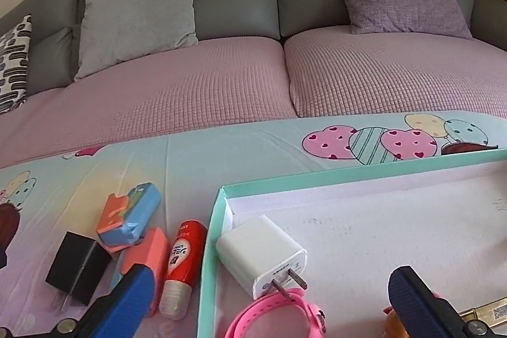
Would a left-to-right scan of this photo reach the black charger at (79, 269) before the red tube?
Answer:
yes
If a divider is placed between the black charger at (79, 269) and the red tube, on which side of it in the image does the black charger at (79, 269) end up, right or left?
Answer:
left
